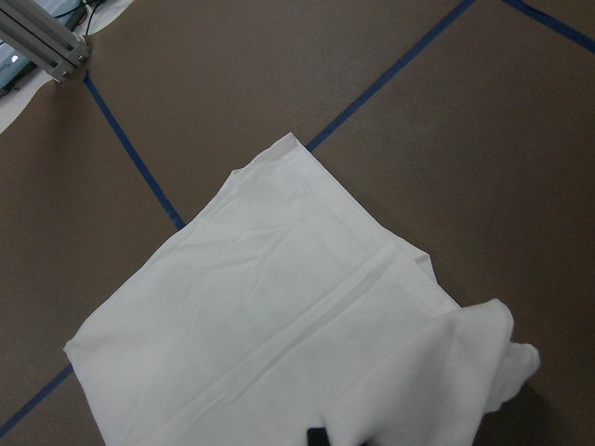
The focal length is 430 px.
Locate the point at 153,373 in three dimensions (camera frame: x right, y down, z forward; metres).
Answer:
(-0.142, 0.149, 0.420)

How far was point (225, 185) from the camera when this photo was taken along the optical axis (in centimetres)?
45.8

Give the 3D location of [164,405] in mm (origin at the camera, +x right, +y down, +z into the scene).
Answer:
(-127, 174, 405)

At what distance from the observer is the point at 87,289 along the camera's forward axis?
1.613ft

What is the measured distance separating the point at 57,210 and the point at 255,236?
0.298m

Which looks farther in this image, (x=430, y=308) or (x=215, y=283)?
(x=215, y=283)

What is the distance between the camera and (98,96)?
594 millimetres

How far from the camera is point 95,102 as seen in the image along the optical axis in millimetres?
592

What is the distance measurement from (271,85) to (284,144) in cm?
8.4

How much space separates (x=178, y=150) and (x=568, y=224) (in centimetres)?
39.9

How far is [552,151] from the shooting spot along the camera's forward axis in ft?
1.147

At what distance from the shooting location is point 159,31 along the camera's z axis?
588mm

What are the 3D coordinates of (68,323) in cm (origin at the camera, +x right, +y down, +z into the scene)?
(-26.1, 11.6, 48.6)

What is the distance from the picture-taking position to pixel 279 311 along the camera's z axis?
39.2 centimetres

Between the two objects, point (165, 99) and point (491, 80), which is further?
point (165, 99)

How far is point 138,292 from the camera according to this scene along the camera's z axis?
0.458m

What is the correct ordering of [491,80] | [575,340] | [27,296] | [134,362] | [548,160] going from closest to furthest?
[575,340] < [548,160] < [491,80] < [134,362] < [27,296]

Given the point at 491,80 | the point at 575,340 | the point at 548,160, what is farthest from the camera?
the point at 491,80

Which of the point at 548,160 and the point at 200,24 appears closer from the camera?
the point at 548,160

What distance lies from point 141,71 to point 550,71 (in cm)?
48.0

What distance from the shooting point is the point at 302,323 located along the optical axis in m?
0.380

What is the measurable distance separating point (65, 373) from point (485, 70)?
527 mm

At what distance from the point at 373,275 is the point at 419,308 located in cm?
4.7
